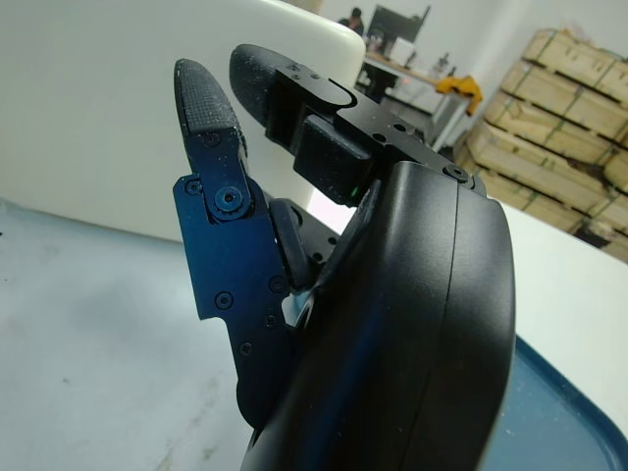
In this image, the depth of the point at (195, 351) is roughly 181 millimetres.
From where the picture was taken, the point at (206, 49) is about 155 millimetres away.
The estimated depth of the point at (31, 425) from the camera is 132 millimetres.
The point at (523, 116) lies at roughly 2546 millimetres from the camera.
